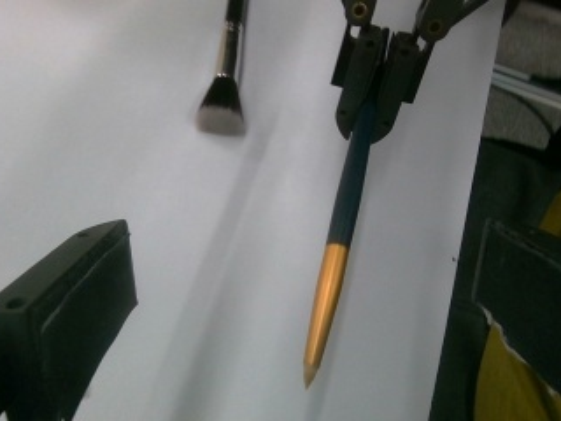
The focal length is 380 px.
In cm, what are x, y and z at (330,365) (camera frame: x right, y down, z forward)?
(2.2, 6.9, 17.1)

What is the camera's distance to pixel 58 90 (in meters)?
0.206

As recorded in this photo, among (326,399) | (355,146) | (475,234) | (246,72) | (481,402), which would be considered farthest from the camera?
(475,234)

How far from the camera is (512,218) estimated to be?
0.300 meters

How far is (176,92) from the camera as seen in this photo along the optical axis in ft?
0.712

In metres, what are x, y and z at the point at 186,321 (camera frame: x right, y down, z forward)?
(-0.042, 0.050, 0.169)

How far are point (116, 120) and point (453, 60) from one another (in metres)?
0.220

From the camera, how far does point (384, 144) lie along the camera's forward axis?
22.4 cm

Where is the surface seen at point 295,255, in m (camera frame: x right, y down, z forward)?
(0.007, 0.022, 0.189)

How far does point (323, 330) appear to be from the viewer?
0.355ft

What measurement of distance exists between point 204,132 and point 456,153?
14.8 cm

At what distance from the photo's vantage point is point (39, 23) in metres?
0.222

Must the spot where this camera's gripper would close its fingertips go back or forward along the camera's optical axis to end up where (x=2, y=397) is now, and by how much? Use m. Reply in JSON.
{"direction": "back", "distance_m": 0.058}

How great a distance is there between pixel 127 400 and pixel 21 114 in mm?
156

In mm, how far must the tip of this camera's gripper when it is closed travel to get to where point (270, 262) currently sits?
75

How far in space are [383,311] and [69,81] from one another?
0.686ft

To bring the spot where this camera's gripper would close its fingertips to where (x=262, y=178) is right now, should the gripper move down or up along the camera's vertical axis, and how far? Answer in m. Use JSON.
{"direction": "up", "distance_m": 0.025}

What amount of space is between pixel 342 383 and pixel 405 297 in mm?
52

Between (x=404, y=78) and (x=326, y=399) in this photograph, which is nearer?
(x=404, y=78)

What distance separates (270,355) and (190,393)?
0.123ft

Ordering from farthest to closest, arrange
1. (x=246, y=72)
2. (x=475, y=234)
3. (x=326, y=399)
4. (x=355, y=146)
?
(x=475, y=234) > (x=246, y=72) > (x=326, y=399) > (x=355, y=146)

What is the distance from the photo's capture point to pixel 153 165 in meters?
0.196

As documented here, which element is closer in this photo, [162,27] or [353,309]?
[353,309]

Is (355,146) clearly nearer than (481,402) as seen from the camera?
Yes

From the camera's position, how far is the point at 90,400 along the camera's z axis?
0.151 metres

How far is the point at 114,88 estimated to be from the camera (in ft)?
0.695

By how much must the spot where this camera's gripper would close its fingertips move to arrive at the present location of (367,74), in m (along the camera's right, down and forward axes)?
(0.027, -0.058, 0.029)
